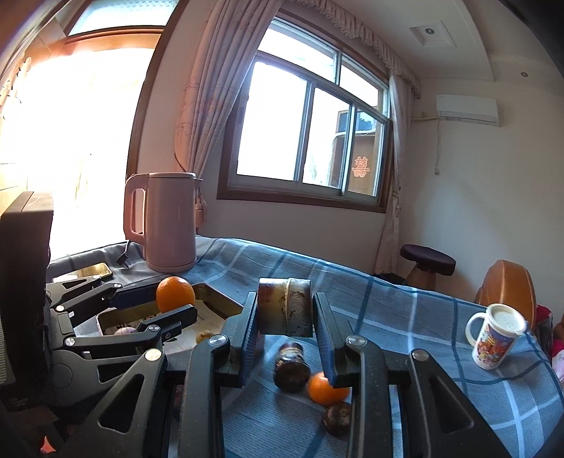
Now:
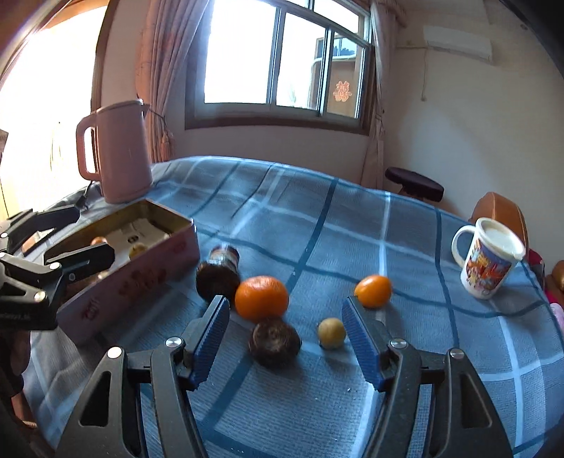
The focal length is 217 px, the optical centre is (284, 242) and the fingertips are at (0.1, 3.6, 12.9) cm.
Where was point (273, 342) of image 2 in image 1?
[344, 418]
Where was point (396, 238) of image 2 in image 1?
[420, 328]
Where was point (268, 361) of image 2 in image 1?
[339, 432]
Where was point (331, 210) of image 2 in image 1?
[368, 306]
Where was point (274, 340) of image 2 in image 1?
[345, 417]
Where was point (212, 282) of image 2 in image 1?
[290, 375]
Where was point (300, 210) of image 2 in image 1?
[343, 307]
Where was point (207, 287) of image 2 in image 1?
[285, 378]
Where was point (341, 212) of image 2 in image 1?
[377, 308]
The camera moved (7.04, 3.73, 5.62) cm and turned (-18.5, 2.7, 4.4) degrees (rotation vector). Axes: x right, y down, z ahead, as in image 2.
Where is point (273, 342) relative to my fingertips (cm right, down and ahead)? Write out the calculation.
Same point in image 1: (344, 418)
Lens distortion: too large to triangulate
Depth ~ 15.1 cm
Right of the camera ~ -0.8 cm
Down from the camera ~ 7.5 cm
Offset = (right, down, depth) - fingertips = (-0.8, 7.5, 15.1) - (0.1, 3.6, 12.9) = (-0.9, 3.9, 2.2) cm
Would the fingertips close on that exact spot? no
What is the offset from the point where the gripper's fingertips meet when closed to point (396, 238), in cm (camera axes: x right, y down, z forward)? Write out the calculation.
Same point in image 1: (420, 328)
Lens distortion: too large to triangulate
Depth ~ 31.9 cm
Right of the camera ~ 18.1 cm
Down from the camera ~ -0.7 cm
Offset = (right, down, depth) - fingertips = (18.1, -0.7, 31.9) - (0.1, 3.6, 12.9) = (18.0, -4.3, 19.0) cm
Would the fingertips close on that exact spot? no
